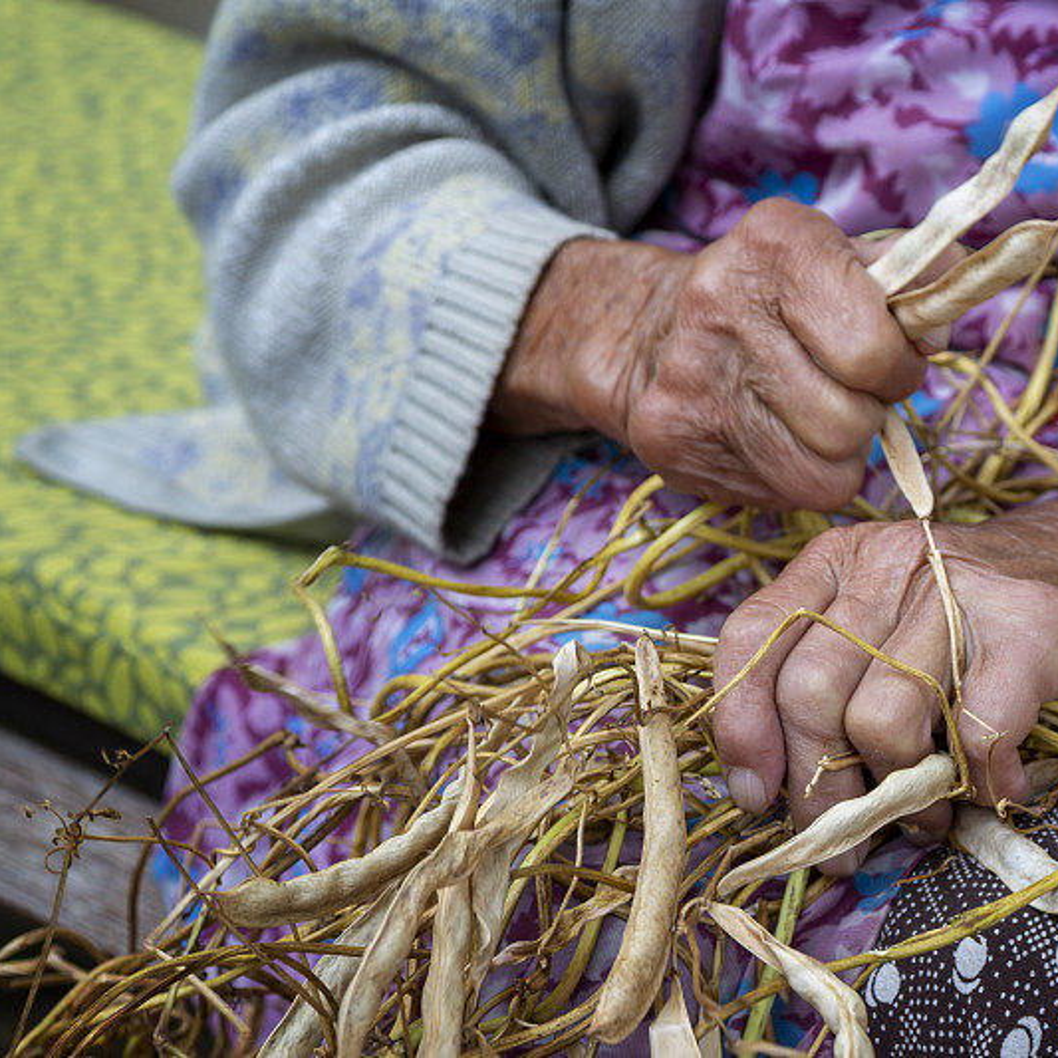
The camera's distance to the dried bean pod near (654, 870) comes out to 55.9cm.
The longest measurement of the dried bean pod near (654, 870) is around 11.0cm.
